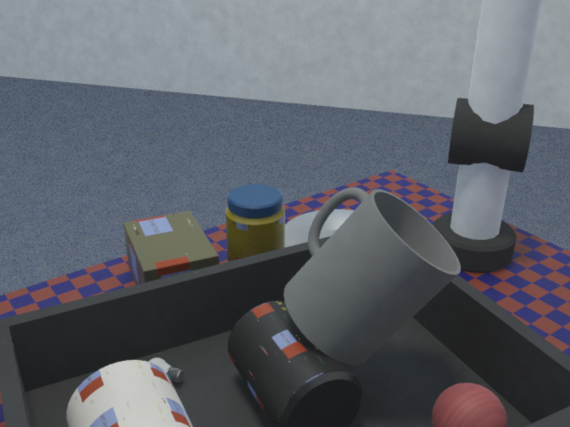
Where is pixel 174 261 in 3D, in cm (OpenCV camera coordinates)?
(-11.3, 4.9, 64.6)

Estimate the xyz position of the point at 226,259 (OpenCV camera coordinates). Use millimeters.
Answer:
(-70, 56, 763)

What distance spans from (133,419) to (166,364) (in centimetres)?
14.4

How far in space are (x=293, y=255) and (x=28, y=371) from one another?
10.34 inches

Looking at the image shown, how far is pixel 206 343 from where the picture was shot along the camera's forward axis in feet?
2.031

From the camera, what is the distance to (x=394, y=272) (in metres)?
0.458

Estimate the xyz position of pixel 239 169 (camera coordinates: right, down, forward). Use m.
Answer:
(-0.195, -0.188, 2.729)

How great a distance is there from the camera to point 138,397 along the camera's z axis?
44.2 centimetres

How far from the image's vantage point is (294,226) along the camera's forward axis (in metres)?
0.808

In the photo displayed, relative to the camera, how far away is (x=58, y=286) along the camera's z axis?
710mm

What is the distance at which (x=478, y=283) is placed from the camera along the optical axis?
72.1cm

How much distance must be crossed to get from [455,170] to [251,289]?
2.260 meters

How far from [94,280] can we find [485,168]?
0.456 meters

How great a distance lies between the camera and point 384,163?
2806 millimetres

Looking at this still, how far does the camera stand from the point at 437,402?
1.623 ft

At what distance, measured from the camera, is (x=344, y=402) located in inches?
19.35

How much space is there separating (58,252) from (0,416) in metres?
1.657

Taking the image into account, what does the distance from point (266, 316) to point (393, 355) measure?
0.475 ft
